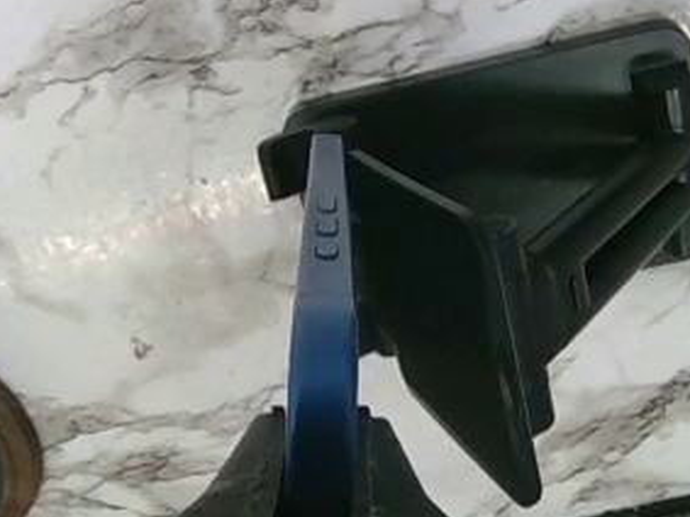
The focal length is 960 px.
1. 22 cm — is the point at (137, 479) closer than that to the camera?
No.
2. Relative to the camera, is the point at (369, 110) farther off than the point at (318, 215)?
Yes.
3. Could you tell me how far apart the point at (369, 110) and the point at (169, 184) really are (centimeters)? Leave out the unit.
6.7
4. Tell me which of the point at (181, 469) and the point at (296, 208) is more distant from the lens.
point at (181, 469)
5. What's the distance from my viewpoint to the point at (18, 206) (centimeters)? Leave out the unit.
29.9
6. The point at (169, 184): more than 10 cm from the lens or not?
Yes.
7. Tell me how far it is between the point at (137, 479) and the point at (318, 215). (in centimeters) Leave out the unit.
21.4
